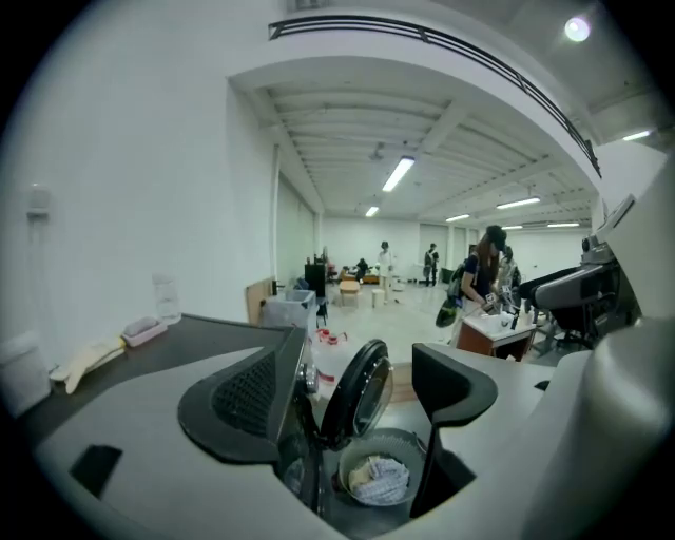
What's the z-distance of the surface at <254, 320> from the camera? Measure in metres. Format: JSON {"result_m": 1.453}
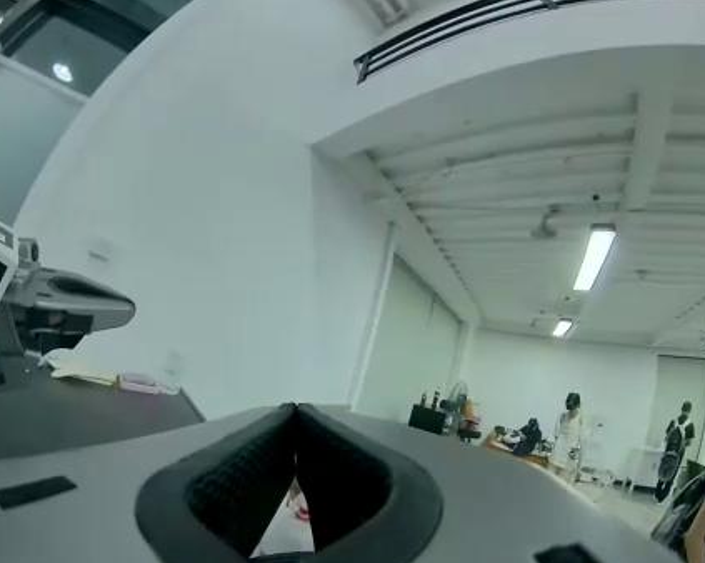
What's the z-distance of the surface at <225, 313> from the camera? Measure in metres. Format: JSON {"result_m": 1.159}
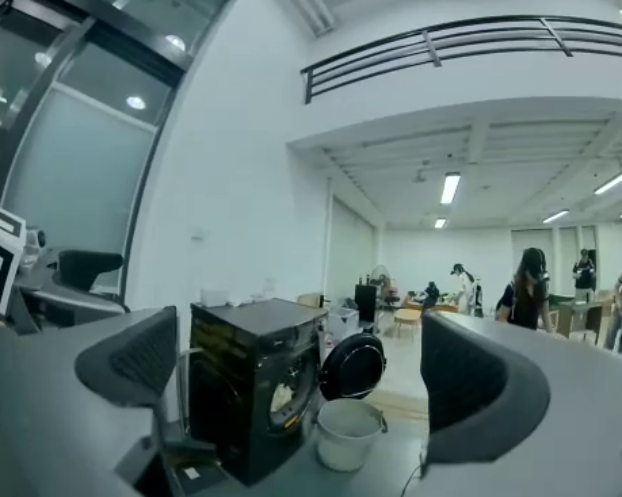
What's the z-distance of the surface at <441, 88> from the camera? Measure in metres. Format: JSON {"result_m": 1.241}
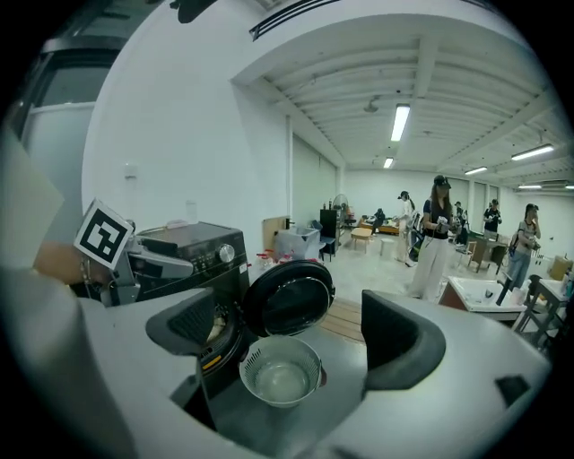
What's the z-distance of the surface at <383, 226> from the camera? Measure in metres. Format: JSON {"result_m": 4.611}
